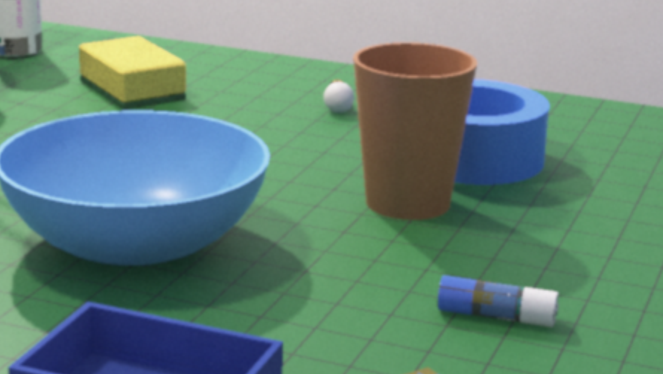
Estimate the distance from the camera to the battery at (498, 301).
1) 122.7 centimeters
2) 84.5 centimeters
2) 84.5 centimeters
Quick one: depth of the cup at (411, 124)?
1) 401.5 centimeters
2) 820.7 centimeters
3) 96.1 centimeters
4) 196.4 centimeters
3) 96.1 centimeters
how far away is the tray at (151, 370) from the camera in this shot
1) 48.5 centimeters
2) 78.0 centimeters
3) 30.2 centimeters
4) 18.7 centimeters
2) 78.0 centimeters
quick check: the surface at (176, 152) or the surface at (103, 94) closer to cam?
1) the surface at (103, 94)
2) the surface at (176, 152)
2) the surface at (176, 152)
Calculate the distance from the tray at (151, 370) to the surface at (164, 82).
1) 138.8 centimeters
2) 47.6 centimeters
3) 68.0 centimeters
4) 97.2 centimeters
2) 47.6 centimeters
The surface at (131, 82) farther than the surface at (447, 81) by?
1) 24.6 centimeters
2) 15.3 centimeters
1) 24.6 centimeters
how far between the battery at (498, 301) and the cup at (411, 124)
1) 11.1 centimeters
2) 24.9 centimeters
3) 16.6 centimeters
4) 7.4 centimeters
3) 16.6 centimeters
